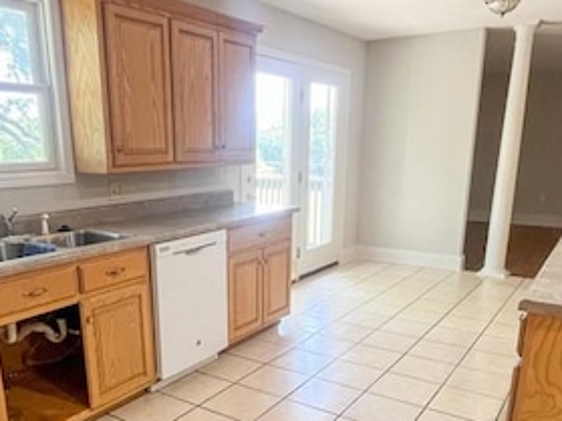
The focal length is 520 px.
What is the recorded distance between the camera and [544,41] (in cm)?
600

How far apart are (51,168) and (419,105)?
4.01m

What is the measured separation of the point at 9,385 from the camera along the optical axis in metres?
2.54

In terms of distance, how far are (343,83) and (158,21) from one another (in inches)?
113

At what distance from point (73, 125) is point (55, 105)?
133mm

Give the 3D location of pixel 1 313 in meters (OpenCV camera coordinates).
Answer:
(-1.13, 0.42, 1.99)

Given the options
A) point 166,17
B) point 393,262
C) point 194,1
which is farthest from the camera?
point 393,262

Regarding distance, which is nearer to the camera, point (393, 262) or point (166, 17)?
point (166, 17)

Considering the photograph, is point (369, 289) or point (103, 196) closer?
point (103, 196)

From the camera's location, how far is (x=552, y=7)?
4.57 metres

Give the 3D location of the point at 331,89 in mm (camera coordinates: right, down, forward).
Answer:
(466, -1141, 5512)

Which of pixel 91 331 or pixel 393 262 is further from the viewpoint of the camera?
pixel 393 262

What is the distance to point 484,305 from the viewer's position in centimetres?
453

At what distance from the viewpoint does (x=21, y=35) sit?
2.76 meters

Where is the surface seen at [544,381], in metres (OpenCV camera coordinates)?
(0.78, 0.52, 1.57)

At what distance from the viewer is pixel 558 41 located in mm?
6000

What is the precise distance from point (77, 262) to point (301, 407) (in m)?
1.36

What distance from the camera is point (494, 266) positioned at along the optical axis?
541 centimetres

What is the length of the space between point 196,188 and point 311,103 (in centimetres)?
185

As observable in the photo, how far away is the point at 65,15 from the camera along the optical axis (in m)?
2.86

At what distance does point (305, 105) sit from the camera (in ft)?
16.6

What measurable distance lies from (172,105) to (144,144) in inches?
12.5

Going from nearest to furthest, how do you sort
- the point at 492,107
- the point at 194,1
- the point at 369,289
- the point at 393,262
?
the point at 194,1 < the point at 369,289 < the point at 393,262 < the point at 492,107
